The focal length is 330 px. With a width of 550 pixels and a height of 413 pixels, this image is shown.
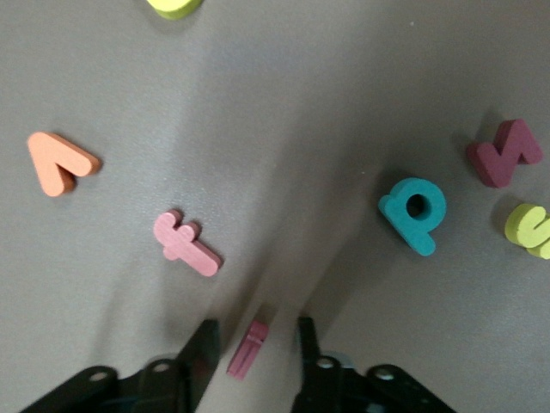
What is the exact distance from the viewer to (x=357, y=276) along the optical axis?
0.152 m

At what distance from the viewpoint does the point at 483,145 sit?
0.461 ft

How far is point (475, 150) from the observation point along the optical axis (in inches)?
5.58

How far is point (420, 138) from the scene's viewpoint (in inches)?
5.69

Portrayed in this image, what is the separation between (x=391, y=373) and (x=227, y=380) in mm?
83

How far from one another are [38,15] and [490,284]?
0.226m

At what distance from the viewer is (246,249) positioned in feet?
0.486

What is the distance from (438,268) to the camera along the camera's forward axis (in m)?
0.153

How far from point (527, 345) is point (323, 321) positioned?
101mm

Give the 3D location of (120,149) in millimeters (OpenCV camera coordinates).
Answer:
(-66, -26, 140)

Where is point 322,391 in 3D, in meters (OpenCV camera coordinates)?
(0.013, 0.052, 0.095)

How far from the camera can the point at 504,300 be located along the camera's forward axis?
0.156 meters

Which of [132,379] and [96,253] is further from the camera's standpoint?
[96,253]

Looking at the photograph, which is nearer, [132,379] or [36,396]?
[132,379]

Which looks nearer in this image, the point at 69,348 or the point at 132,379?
the point at 132,379

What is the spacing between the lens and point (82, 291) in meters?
0.148

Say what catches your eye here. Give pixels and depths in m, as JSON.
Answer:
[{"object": "dark red letter", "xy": [505, 152], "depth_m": 0.140}]

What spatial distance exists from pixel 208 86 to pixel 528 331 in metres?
0.187
